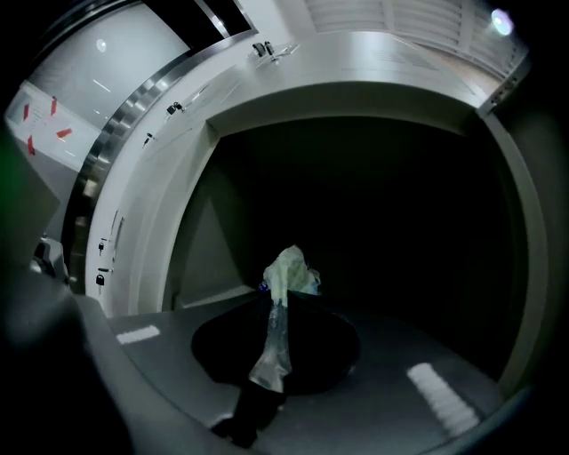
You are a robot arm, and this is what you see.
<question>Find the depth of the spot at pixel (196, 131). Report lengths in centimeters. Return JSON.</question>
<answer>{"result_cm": 11.6}</answer>
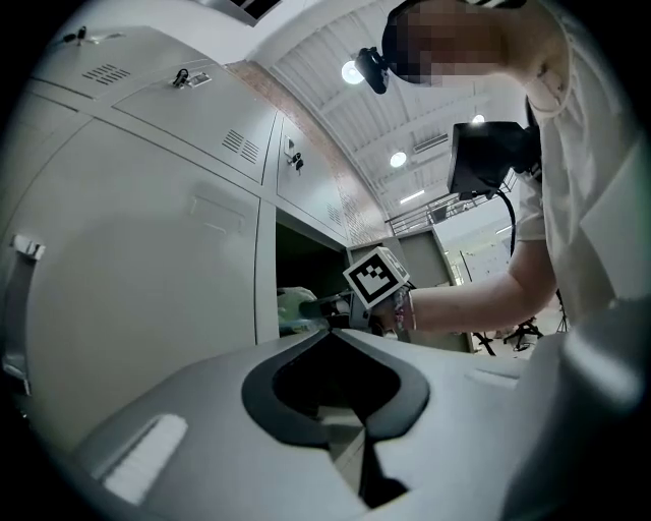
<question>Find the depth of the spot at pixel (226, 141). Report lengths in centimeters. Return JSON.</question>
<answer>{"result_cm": 18.6}</answer>
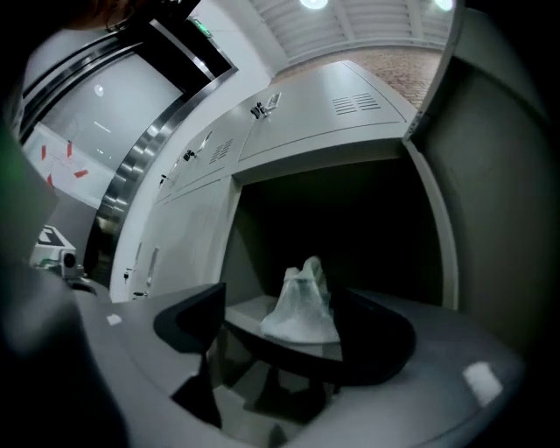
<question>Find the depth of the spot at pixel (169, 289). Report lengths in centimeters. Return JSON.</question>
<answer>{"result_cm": 18.8}</answer>
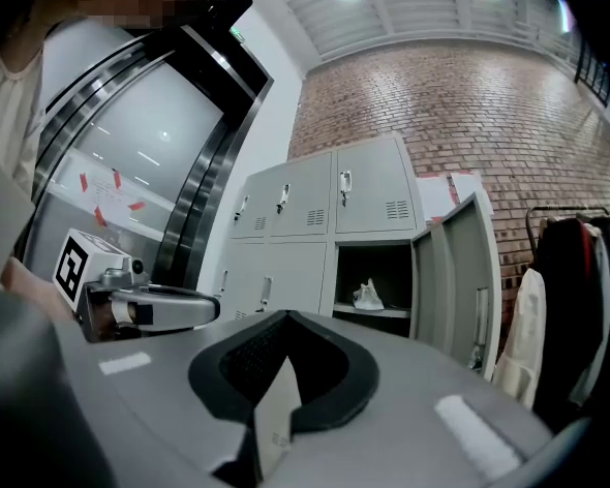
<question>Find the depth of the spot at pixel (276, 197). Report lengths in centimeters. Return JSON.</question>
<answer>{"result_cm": 73.4}</answer>
